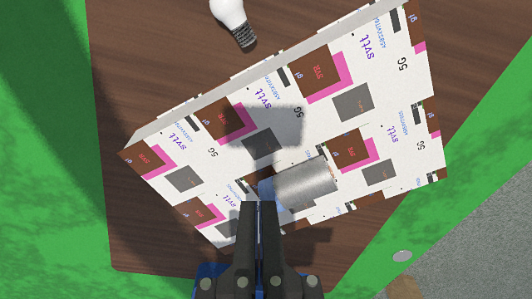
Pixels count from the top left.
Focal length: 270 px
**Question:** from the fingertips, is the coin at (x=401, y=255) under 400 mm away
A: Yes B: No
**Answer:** A

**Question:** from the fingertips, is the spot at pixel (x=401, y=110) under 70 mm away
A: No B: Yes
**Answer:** A

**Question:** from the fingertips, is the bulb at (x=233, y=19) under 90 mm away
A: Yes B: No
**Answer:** B

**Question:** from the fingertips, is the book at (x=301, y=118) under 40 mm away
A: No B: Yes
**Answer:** A

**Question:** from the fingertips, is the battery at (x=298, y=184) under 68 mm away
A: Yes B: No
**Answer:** A

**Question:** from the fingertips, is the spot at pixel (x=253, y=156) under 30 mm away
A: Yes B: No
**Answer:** B

